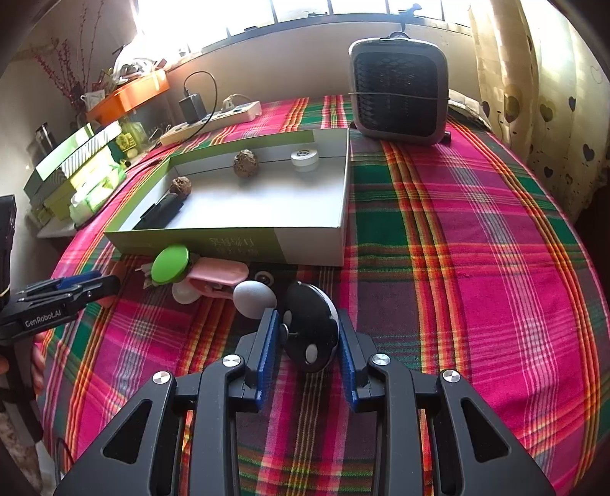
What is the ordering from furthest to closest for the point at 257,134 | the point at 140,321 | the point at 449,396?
the point at 257,134, the point at 140,321, the point at 449,396

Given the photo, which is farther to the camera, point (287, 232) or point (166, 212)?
point (166, 212)

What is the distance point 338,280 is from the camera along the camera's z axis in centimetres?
14.6

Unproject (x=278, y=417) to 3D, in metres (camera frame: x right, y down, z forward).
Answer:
(-0.013, 0.086, 0.097)

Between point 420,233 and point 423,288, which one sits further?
point 420,233

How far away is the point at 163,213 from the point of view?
8.34 inches

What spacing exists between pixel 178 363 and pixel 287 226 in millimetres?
112

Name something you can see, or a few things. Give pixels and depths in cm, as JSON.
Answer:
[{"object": "black disc", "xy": [311, 330], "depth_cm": 9.8}]

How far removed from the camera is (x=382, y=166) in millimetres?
225

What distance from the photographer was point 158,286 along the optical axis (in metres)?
0.170

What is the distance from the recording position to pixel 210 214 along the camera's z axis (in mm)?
217

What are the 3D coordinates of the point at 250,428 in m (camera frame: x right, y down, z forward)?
(-0.029, 0.093, 0.094)

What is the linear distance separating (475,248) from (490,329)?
0.064 meters

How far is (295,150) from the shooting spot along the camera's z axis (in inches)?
9.61

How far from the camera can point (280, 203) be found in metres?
0.206

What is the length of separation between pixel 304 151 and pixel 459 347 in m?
0.213

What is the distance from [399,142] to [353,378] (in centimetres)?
27.3

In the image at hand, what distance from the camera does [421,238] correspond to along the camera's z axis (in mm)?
156
